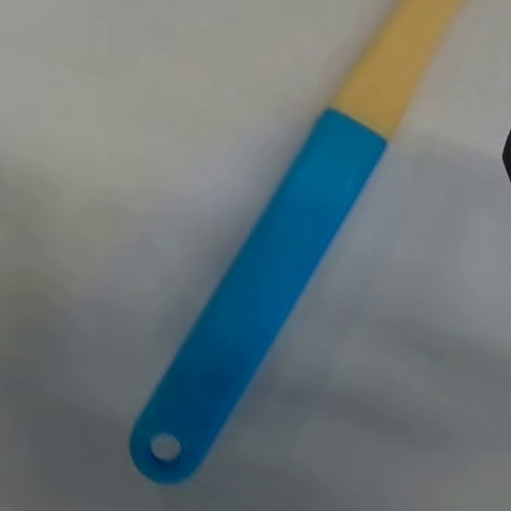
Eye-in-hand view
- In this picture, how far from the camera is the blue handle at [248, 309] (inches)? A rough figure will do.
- 6 inches
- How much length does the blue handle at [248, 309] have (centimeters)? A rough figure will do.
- 9 centimeters
